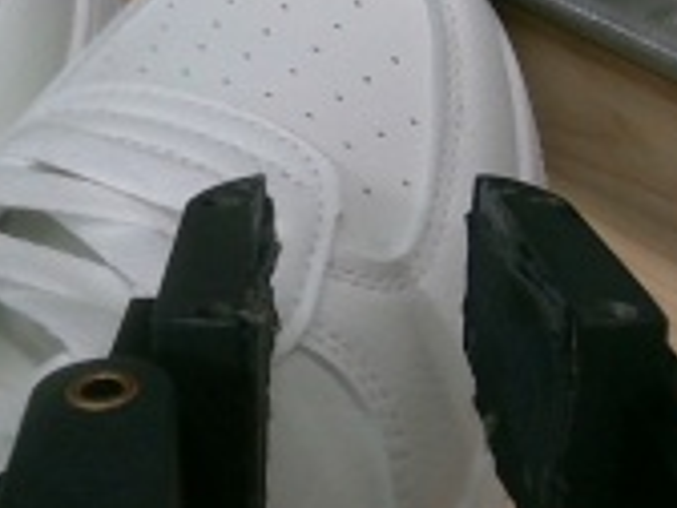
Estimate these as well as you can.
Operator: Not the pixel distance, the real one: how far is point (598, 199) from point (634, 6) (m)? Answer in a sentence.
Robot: Taking depth into account, point (598, 199) and point (634, 6) are 0.052 m apart.
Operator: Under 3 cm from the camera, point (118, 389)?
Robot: No
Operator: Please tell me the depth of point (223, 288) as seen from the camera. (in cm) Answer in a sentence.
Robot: The camera sees point (223, 288) at a depth of 7.8 cm.
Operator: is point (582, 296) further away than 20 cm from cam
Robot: No
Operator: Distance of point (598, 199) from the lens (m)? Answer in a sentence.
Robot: Along the camera's viewing axis, point (598, 199) is 0.193 m out.
